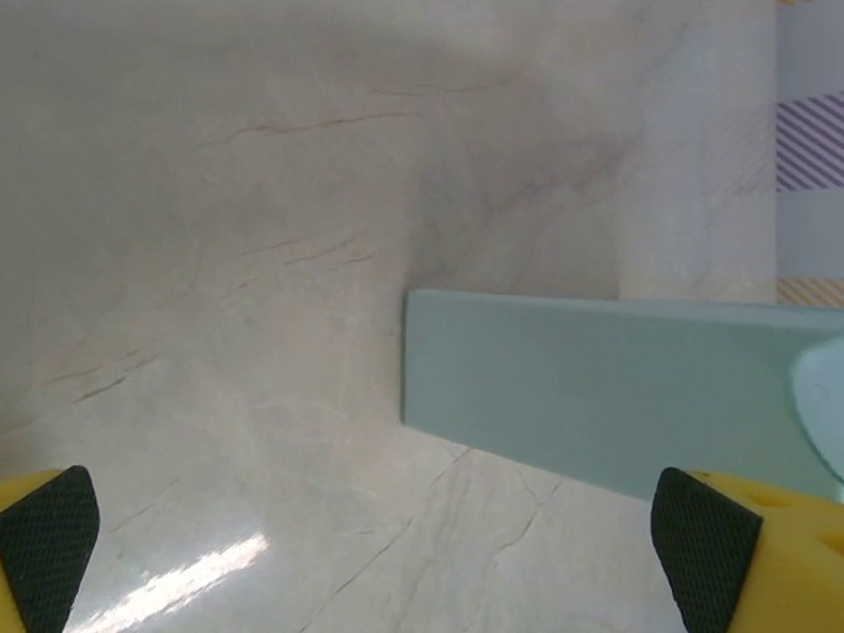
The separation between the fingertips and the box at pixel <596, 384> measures 6.5 cm.
